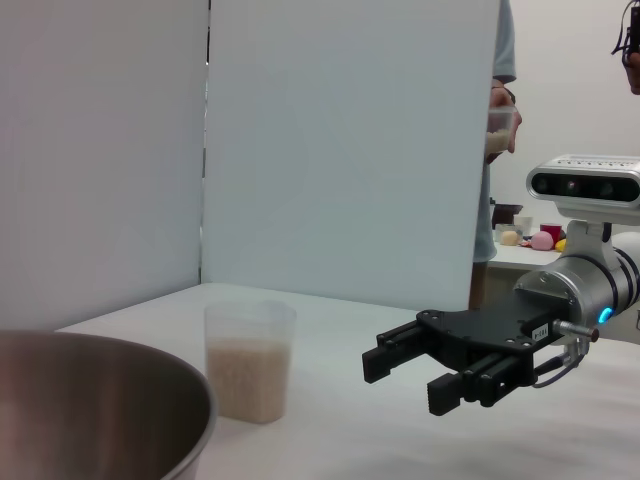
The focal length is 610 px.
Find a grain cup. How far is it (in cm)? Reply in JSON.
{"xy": [250, 361], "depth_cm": 41.6}
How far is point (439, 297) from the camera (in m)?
0.783
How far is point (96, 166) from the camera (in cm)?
68.0
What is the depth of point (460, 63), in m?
0.747
